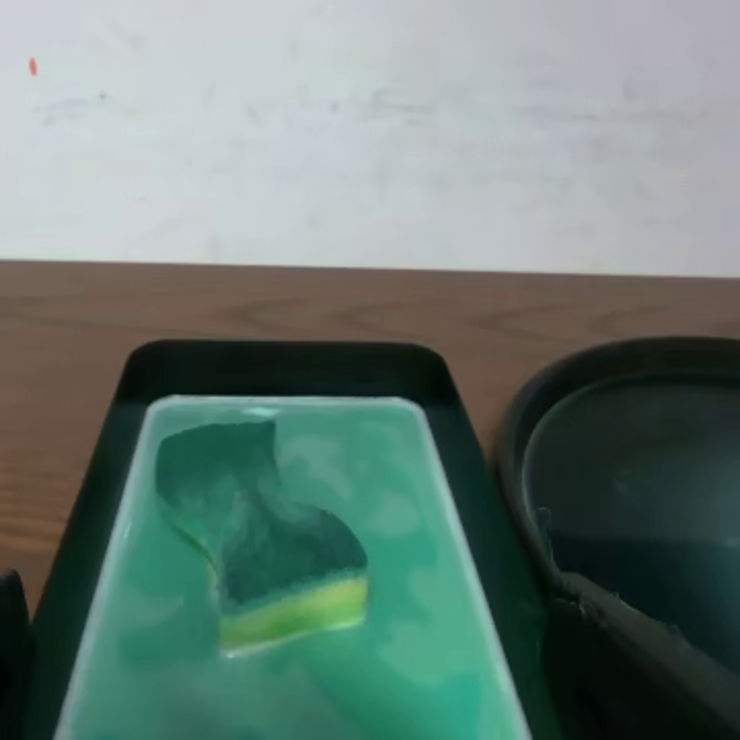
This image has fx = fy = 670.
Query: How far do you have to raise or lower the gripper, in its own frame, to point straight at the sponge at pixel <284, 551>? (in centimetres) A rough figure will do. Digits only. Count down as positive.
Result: 12
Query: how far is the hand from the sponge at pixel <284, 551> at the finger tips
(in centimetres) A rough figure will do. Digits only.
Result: 19
